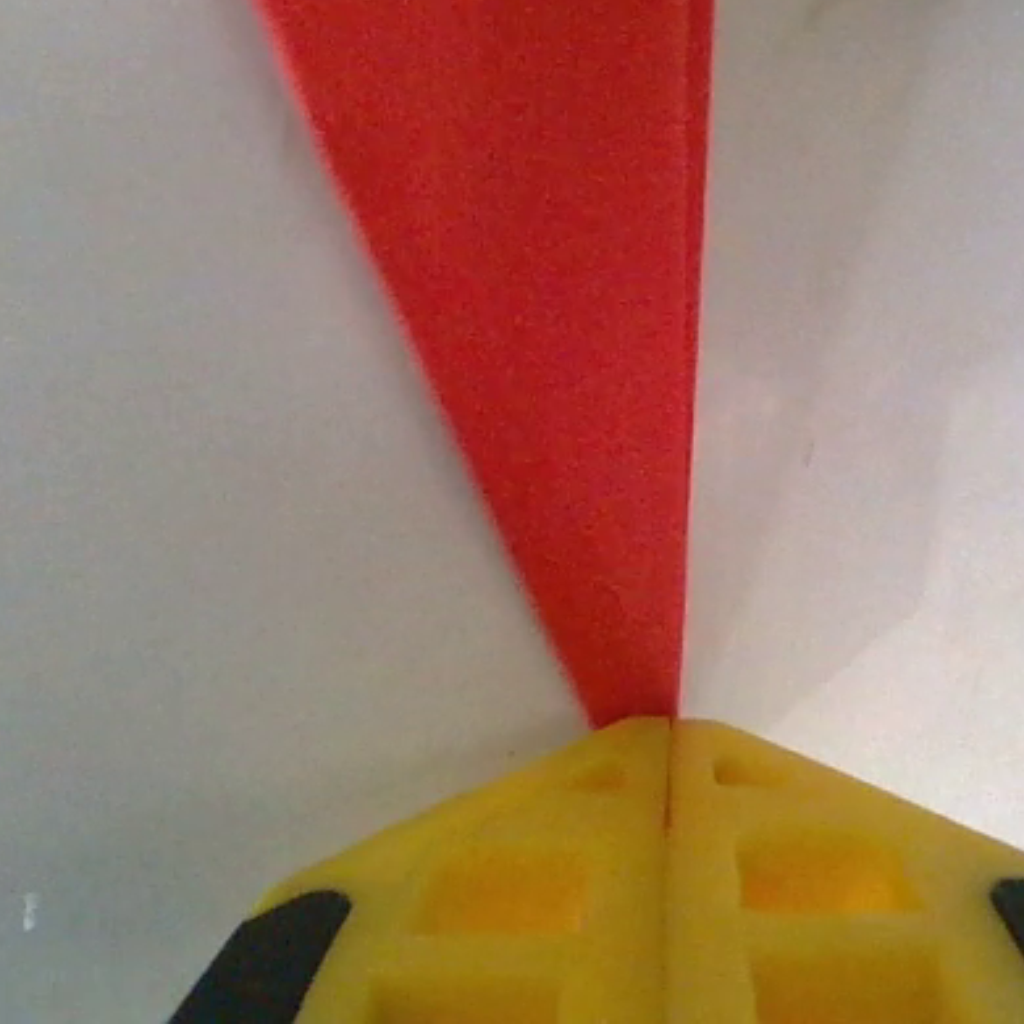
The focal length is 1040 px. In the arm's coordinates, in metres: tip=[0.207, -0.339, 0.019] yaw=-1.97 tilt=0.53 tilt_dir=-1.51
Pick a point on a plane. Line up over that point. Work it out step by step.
Plane: at (523, 158)
Going straight down, the gripper lands at: (651, 757)
Offset right in the image ~ -0.012 m
Offset up in the image ~ 0.055 m
Image right, in the arm's axes = (cos(yaw), sin(yaw)) = (cos(-1.97), sin(-1.97)) = (-0.389, -0.921)
Image up, in the arm's axes = (-sin(yaw), cos(yaw)) = (0.921, -0.389)
Move = offset right * image right + offset up * image up = -0.012 * (-0.389, -0.921) + 0.055 * (0.921, -0.389) = (0.055, -0.010) m
Target = tip + move = (0.207, -0.339) + (0.055, -0.010) = (0.262, -0.349) m
Length of the move = sqrt(0.055**2 + (-0.010)**2) = 0.056 m
Lined up before the move (within 0.02 m)? 0.056 >= 0.02, so no
